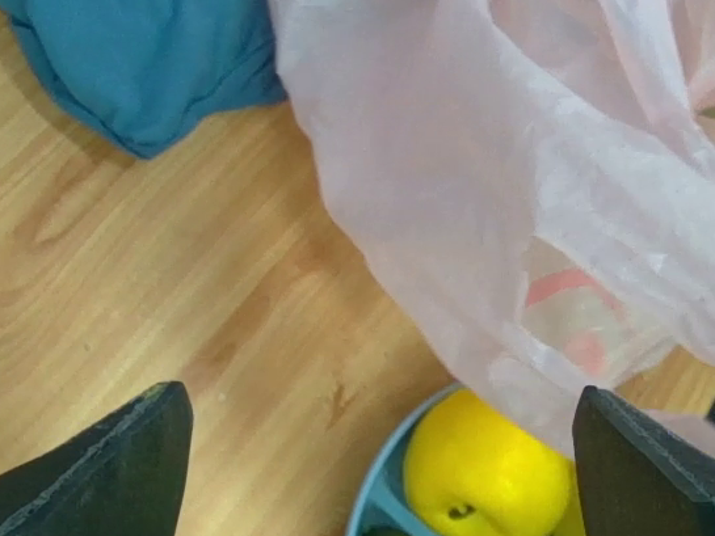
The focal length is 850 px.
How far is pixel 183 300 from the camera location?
395 mm

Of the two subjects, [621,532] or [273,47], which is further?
[273,47]

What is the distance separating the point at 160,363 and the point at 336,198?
0.109 meters

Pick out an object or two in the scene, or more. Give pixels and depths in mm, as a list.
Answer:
- glossy yellow round citrus (484, 472): 377 mm

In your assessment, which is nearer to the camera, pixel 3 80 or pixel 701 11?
pixel 3 80

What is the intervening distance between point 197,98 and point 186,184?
0.043 m

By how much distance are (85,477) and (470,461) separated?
29.8 cm

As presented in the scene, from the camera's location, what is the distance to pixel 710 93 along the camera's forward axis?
41.0 cm

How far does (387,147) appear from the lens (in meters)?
0.360

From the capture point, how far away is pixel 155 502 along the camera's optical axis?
0.127 meters

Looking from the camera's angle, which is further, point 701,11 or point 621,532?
point 701,11

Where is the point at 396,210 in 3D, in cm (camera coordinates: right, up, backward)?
(1.7, 2.4, -35.8)

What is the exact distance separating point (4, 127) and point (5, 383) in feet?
0.360

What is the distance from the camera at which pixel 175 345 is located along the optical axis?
390 mm

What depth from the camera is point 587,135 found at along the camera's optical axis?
11.71 inches

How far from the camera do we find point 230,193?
1.362 feet

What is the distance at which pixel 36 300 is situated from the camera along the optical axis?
0.367m

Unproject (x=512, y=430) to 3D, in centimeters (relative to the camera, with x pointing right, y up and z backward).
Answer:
(7.1, -7.5, -38.7)
